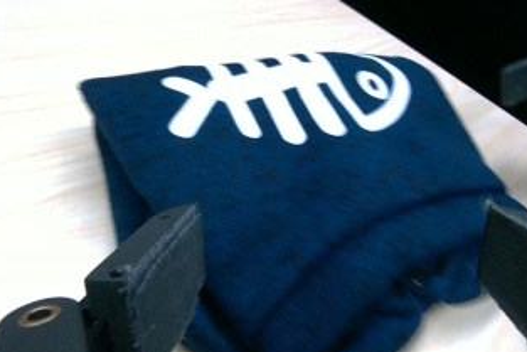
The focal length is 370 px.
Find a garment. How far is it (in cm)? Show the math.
Pixel: (314, 145)
Endpoints: (222, 65), (396, 349)
Apparent size = sqrt((396 - 222)^2 + (349 - 65)^2) = 333 px
Physical size: about 15.4 cm
Distance from the camera = focal length * physical size / apparent size = 370 * 15.4 / 333 = 17.1 cm
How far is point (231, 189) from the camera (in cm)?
14.6
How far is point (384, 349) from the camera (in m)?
0.143
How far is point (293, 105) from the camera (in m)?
0.181
